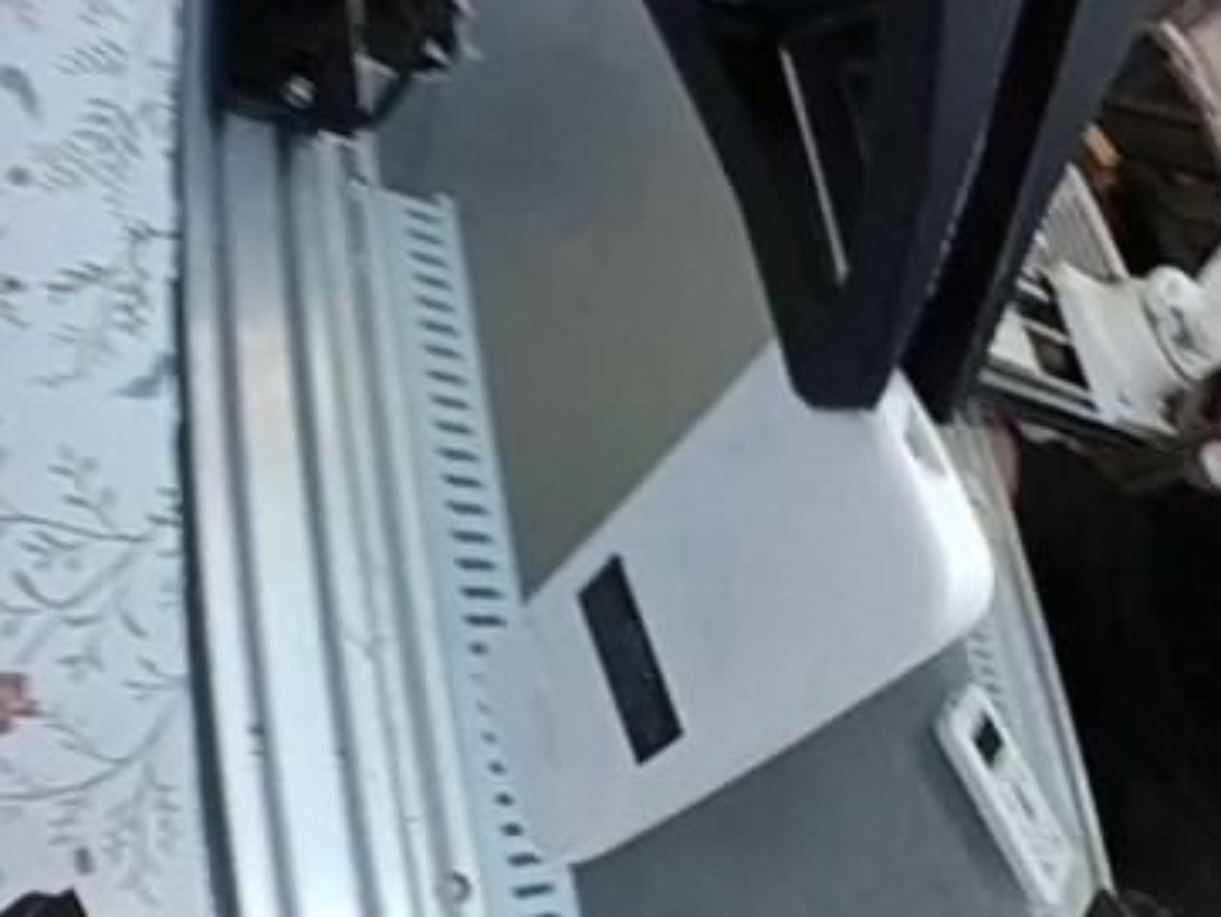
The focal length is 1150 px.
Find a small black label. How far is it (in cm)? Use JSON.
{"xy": [607, 604], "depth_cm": 21.6}
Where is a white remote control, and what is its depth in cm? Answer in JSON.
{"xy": [975, 739], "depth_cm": 56.8}
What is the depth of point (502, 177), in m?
0.536
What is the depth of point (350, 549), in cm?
39.0
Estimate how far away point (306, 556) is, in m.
0.378
